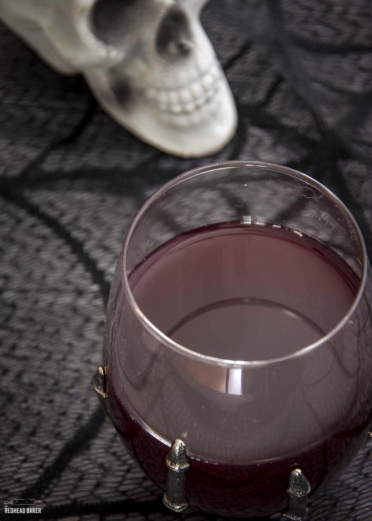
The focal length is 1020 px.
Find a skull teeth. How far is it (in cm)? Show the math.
Location: (188, 95)
Edge pixels: (151, 104), (219, 84)
Apparent span = sqrt((219 - 151)^2 + (104 - 84)^2) = 71 px
Real span ≈ 3.0 cm
Depth = focal length * real span / apparent span = 1020 * 3.0 / 71 = 43.1 cm
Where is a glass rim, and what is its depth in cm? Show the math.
Location: (218, 360)
Edge pixels: (122, 276), (366, 256)
Apparent span = sqrt((366 - 122)^2 + (276 - 256)^2) = 245 px
Real span ≈ 6.8 cm
Depth = focal length * real span / apparent span = 1020 * 6.8 / 245 = 28.3 cm
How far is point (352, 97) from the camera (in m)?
0.447
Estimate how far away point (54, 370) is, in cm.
37.2
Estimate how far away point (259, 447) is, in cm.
28.5
